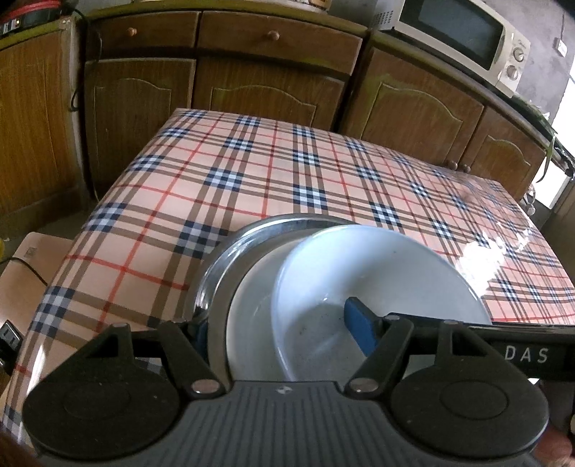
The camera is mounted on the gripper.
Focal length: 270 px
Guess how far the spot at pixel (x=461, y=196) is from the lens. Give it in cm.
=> About 44.2 cm
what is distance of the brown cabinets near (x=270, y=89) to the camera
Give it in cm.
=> About 57.5 cm
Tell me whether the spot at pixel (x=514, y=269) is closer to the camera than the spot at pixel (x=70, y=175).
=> Yes
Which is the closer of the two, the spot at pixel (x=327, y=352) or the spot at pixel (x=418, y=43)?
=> The spot at pixel (x=327, y=352)
